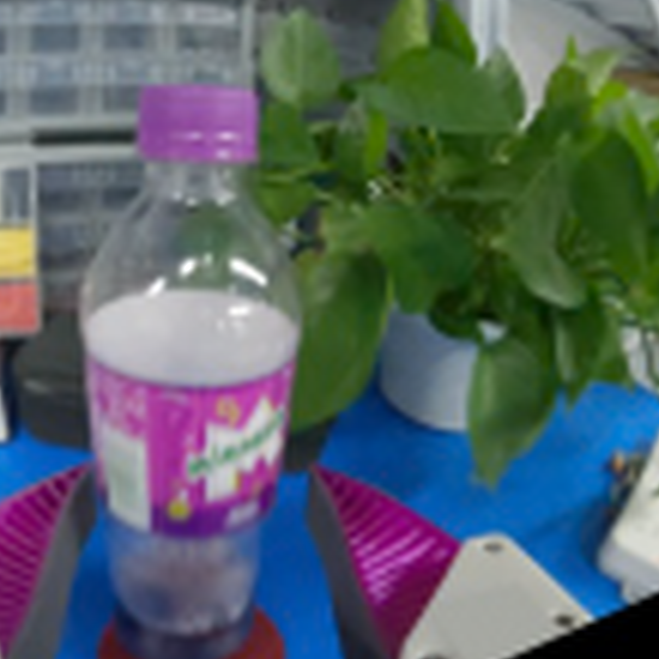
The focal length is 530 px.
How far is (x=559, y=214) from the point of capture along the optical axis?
0.213 meters

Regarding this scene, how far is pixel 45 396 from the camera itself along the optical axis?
0.296 meters

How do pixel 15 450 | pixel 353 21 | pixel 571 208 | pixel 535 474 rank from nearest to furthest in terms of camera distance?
pixel 571 208 → pixel 15 450 → pixel 535 474 → pixel 353 21

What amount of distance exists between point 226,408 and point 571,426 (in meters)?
0.405

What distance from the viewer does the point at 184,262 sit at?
0.116 metres

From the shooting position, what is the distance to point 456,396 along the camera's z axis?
40.0 centimetres

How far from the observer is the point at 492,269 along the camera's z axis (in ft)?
1.050

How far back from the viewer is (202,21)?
0.374 m

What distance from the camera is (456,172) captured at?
1.035 ft

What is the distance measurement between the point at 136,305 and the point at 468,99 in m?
0.197

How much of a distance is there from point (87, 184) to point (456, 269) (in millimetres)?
308

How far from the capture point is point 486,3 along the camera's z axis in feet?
2.174

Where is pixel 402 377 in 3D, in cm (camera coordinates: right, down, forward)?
(5.9, 3.9, 42.0)

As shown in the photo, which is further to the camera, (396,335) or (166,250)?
(396,335)

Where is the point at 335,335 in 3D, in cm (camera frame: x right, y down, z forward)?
(0.3, 0.3, 23.9)

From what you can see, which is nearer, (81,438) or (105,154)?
(81,438)

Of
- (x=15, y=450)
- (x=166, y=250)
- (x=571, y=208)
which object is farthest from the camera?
(x=15, y=450)

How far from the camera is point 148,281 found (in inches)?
4.56

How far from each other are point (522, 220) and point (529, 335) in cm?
9.0

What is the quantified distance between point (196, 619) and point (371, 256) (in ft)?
0.559

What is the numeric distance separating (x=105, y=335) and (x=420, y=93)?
7.92 inches

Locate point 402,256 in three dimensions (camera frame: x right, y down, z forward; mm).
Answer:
(32, -30, 224)

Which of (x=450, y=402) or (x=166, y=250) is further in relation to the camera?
(x=450, y=402)
